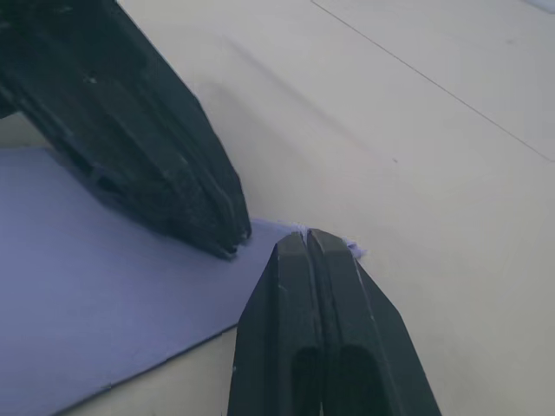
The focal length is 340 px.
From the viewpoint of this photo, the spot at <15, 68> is 76 millimetres away.
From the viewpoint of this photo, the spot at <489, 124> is 187 millimetres away.
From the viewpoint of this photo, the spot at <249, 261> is 98 millimetres away.
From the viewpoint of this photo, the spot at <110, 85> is 82 millimetres away.
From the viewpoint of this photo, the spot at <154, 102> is 84 millimetres away.
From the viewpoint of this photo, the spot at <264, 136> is 139 millimetres away.
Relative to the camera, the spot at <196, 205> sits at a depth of 86 millimetres.
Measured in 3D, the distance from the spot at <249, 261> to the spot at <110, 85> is 58 millimetres.
